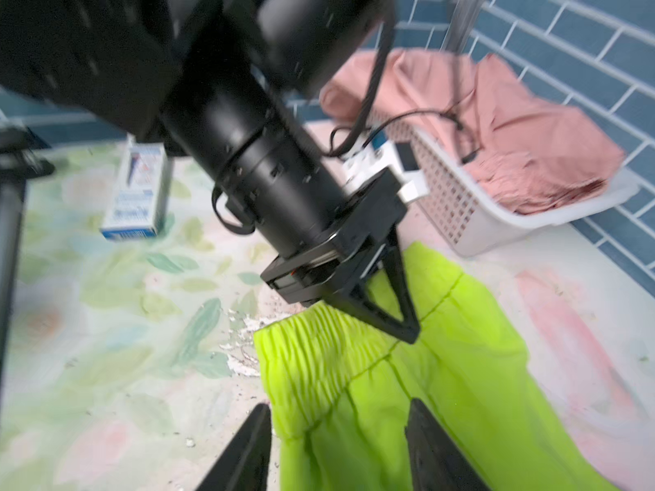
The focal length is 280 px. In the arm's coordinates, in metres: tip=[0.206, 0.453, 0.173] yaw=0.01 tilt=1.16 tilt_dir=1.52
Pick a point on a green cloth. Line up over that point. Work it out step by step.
Green cloth: pixel (343, 377)
Going straight down, the gripper lands at: (300, 461)
Offset right in the picture ≈ 0.016 m
Offset up in the picture ≈ 0.030 m
Picture right, in the arm's axes = (cos(yaw), sin(yaw)) = (cos(0.01), sin(0.01)) = (1.000, 0.010)
Picture up, in the arm's axes = (-sin(yaw), cos(yaw)) = (-0.010, 1.000)
Move = offset right × picture right + offset up × picture up = 0.016 × (1.000, 0.010) + 0.030 × (-0.010, 1.000) = (0.016, 0.030) m
Goal = tip + move = (0.206, 0.453) + (0.016, 0.030) = (0.222, 0.483) m
Distance to move = √(0.016² + 0.030²) = 0.034 m
Lined up already (within 0.02 m)? 0.034 ≥ 0.02, so no
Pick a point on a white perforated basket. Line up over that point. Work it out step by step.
White perforated basket: pixel (477, 226)
Going straight down, the gripper lands at: (300, 461)
Offset right in the picture ≈ 0.186 m
Offset up in the picture ≈ 0.207 m
Picture right, in the arm's axes = (cos(yaw), sin(yaw)) = (cos(0.01), sin(0.01)) = (1.000, 0.010)
Picture up, in the arm's axes = (-sin(yaw), cos(yaw)) = (-0.010, 1.000)
Move = offset right × picture right + offset up × picture up = 0.186 × (1.000, 0.010) + 0.207 × (-0.010, 1.000) = (0.184, 0.209) m
Goal = tip + move = (0.206, 0.453) + (0.184, 0.209) = (0.390, 0.662) m
Distance to move = √(0.184² + 0.209²) = 0.278 m
Lined up already (within 0.02 m)? 0.278 ≥ 0.02, so no
